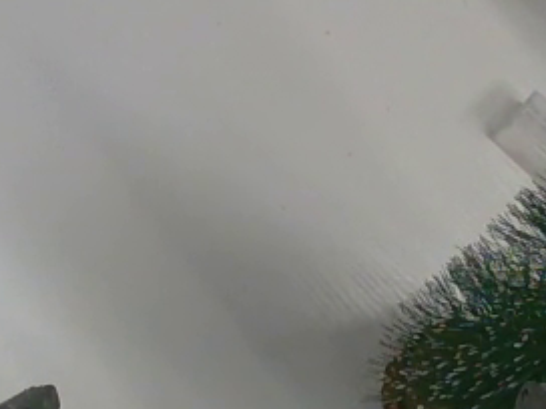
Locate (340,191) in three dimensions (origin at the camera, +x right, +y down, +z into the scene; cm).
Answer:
(3.8, -0.7, 45.0)

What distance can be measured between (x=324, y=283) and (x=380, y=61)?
0.479 ft

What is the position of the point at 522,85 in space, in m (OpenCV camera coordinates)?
(0.157, -0.074, 0.499)

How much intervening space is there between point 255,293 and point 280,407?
0.062m

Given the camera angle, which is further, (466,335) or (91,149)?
(91,149)

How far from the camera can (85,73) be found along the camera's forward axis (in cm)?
44.8

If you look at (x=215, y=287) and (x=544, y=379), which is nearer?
(x=544, y=379)

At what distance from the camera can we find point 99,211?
1.379 ft

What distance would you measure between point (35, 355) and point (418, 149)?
0.245m

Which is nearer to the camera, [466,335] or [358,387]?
[466,335]

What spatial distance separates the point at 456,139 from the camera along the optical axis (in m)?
0.476

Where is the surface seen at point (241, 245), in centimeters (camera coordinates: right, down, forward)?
(-1.7, 2.3, 42.7)

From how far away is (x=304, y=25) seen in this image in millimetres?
485

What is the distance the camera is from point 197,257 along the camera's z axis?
42.0 cm

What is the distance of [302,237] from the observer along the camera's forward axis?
0.436m

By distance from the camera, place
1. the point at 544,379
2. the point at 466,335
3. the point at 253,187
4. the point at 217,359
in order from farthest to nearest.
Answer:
1. the point at 253,187
2. the point at 217,359
3. the point at 466,335
4. the point at 544,379

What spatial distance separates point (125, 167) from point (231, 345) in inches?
4.43

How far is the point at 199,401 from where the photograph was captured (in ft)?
1.288

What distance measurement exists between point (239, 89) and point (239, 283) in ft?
0.378

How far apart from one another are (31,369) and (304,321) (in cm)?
14.2

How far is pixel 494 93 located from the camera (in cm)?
49.3

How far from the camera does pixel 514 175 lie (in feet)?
1.559

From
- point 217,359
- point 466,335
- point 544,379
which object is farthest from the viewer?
point 217,359
